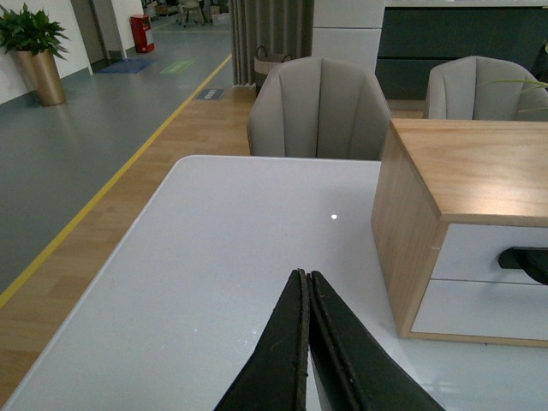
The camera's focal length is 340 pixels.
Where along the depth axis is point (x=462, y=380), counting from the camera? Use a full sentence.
The depth at point (x=462, y=380) is 41.0 cm.

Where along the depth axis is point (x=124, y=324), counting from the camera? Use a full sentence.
The depth at point (x=124, y=324) is 49.5 cm.

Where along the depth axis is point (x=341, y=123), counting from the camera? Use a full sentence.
The depth at point (x=341, y=123) is 114.3 cm.

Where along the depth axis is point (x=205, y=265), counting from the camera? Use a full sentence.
The depth at point (x=205, y=265) is 59.6 cm.

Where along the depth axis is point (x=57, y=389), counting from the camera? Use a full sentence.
The depth at point (x=57, y=389) is 41.6 cm.

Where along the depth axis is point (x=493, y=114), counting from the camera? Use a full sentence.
The depth at point (x=493, y=114) is 115.1 cm.

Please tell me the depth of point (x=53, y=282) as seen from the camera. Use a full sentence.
The camera's distance to point (x=53, y=282) comes out to 151.9 cm.

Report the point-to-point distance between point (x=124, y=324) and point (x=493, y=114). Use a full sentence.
From point (x=124, y=324) to point (x=493, y=114) it is 126.7 cm.

